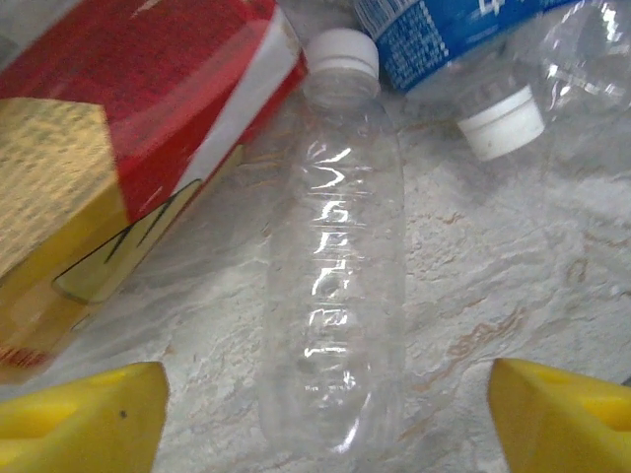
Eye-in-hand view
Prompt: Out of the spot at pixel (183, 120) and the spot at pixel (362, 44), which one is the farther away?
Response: spot at pixel (362, 44)

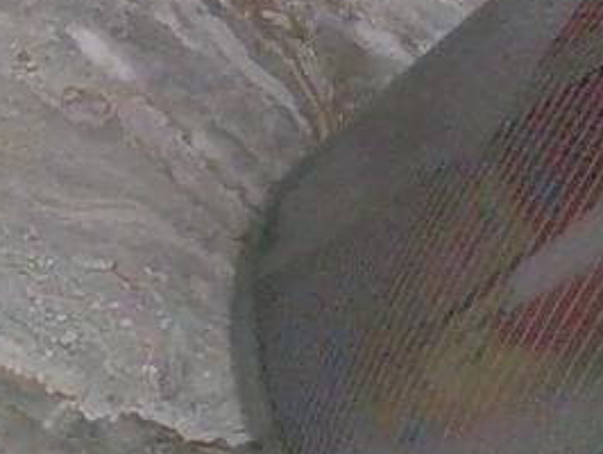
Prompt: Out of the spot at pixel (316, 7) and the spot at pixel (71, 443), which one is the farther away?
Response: spot at pixel (316, 7)

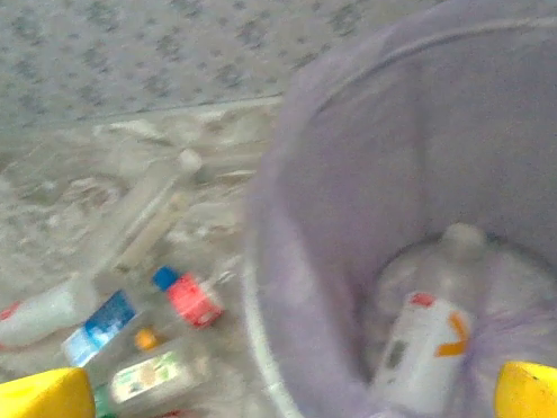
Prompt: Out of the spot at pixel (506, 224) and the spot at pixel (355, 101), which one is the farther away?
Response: spot at pixel (506, 224)

